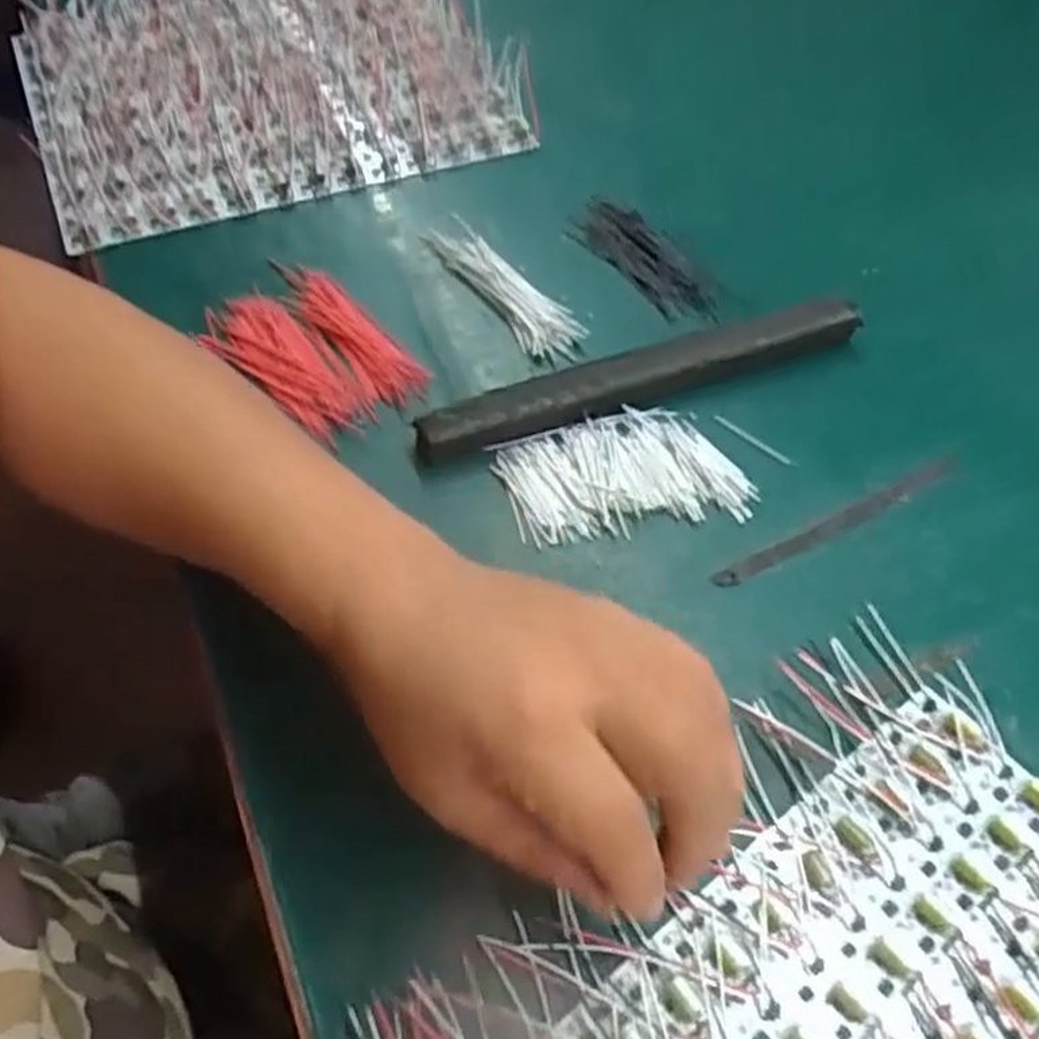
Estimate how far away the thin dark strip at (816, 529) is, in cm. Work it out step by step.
Edges: (716, 585), (950, 464)
Real size: about 11.9 cm
Size in pixels = sqrt((950 - 716)^2 + (585 - 464)^2) = 263 px
Focal length: about 900 px
Distance = focal length * real size / size in pixels = 900 * 11.9 / 263 = 40.7 cm
